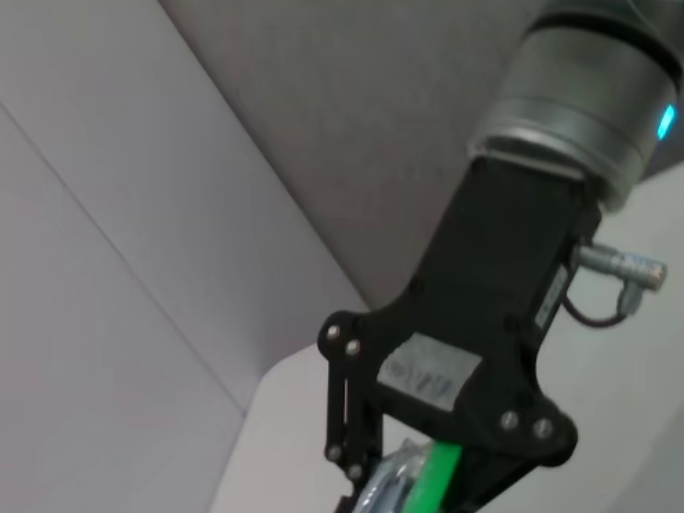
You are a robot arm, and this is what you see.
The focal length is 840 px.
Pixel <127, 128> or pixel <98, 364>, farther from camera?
Pixel <127, 128> lies farther out.
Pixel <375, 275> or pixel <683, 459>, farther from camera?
Pixel <375, 275> lies farther out.
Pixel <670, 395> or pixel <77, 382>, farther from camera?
Pixel <77, 382> lies farther out.
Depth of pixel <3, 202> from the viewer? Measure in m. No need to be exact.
Close to 0.58 meters.
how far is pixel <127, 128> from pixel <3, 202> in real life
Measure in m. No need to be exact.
Looks like 0.19 meters.
